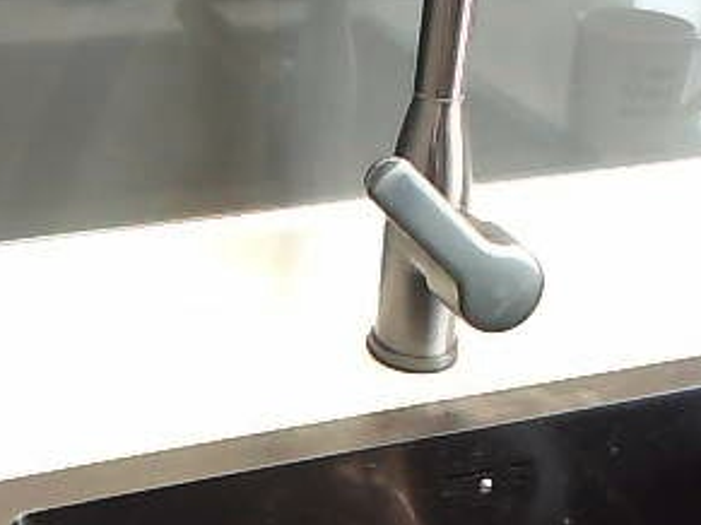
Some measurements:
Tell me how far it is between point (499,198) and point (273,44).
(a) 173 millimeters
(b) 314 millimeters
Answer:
a
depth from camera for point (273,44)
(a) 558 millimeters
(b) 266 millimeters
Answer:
a
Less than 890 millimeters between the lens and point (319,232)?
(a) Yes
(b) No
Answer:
a
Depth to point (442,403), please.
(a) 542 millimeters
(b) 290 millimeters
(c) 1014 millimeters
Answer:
a
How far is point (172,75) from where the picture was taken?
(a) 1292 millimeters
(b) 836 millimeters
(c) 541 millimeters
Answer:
c
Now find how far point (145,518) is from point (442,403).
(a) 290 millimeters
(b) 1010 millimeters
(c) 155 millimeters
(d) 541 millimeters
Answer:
c
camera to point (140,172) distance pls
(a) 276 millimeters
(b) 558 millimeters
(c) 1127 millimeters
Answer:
b
